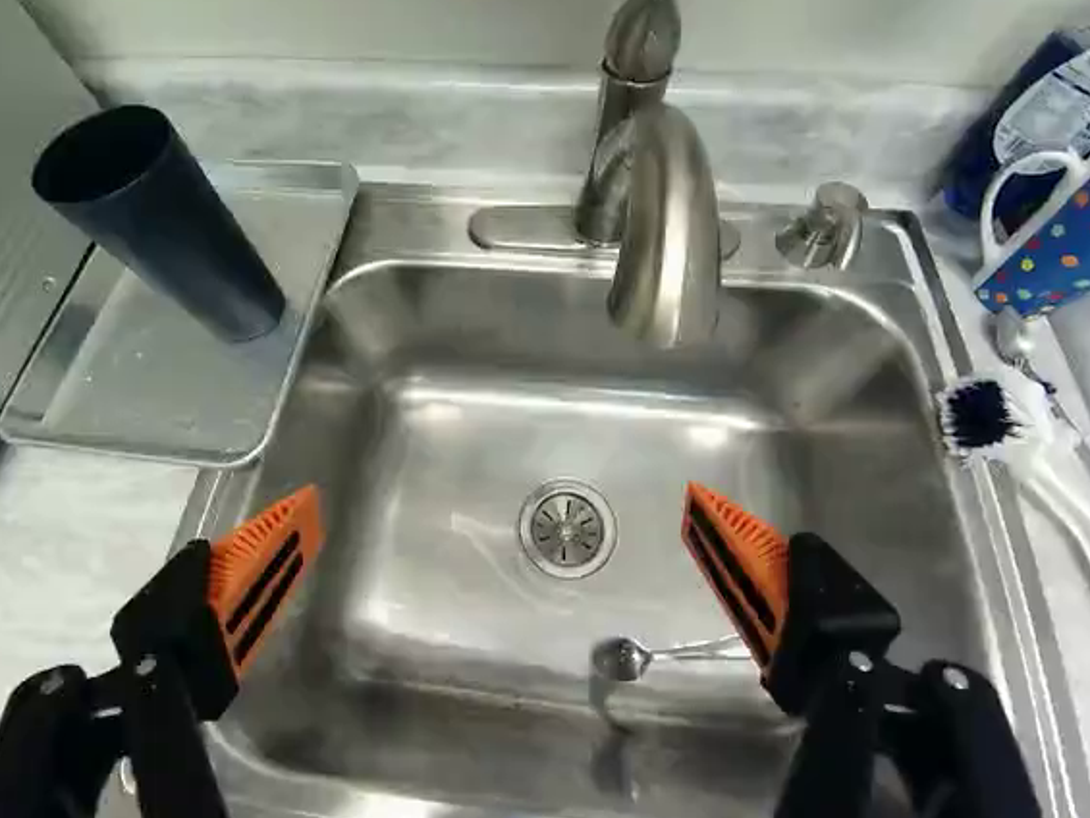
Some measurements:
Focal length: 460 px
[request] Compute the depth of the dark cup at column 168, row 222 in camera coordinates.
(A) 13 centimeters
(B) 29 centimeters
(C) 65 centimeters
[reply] (B)
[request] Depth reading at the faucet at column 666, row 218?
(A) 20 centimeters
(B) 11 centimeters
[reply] (A)
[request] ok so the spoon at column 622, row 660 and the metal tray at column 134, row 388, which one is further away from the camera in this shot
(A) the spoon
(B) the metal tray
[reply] (A)
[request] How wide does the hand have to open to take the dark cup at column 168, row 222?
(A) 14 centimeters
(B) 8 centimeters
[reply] (B)
